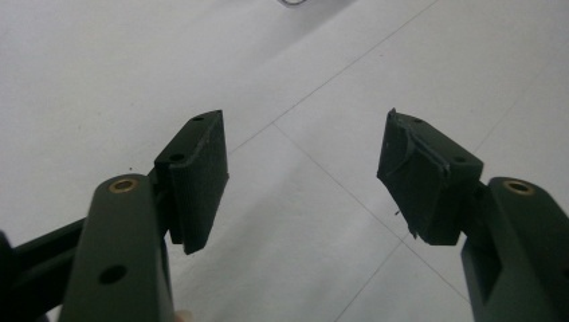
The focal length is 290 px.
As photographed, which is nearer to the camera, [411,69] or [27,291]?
[27,291]

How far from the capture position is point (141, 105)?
0.561 ft

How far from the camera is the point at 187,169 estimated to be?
7.7 centimetres

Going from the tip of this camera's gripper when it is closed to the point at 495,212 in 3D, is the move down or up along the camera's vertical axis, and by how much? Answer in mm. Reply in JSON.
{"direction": "down", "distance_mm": 17}

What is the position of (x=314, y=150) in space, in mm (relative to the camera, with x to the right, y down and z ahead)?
(17, -6, 164)

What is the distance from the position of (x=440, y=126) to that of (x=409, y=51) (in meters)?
0.063

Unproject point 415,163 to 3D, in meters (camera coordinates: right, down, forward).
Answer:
(0.040, 0.001, 0.090)

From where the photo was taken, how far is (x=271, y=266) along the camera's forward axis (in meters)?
0.133

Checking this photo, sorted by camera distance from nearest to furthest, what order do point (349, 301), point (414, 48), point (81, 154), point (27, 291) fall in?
point (27, 291) < point (349, 301) < point (81, 154) < point (414, 48)

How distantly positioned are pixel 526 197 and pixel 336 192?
8.9 cm

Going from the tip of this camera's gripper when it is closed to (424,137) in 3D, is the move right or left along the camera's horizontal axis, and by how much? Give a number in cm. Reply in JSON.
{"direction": "right", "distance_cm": 3.8}

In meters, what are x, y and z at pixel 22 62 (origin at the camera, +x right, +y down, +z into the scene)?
(-0.164, -0.062, 0.180)

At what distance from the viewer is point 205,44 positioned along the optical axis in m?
0.198

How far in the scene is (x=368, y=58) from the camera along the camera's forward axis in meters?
0.197

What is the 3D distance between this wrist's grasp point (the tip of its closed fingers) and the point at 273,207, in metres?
0.049

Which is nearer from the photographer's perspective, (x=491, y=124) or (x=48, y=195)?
(x=48, y=195)

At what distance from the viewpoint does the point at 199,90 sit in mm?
179

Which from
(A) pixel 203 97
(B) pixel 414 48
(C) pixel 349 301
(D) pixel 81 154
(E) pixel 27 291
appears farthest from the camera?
(B) pixel 414 48

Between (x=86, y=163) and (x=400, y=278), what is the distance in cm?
16.7

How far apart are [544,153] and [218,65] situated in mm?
206

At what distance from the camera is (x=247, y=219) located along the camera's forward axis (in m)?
0.143

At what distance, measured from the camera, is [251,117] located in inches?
6.77

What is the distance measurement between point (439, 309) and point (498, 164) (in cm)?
9.2

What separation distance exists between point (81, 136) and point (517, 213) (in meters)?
0.190

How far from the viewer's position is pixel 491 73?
19.6 centimetres

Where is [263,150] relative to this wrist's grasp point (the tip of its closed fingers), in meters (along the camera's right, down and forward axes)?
(-0.016, -0.001, 0.054)

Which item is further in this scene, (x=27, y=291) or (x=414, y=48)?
(x=414, y=48)
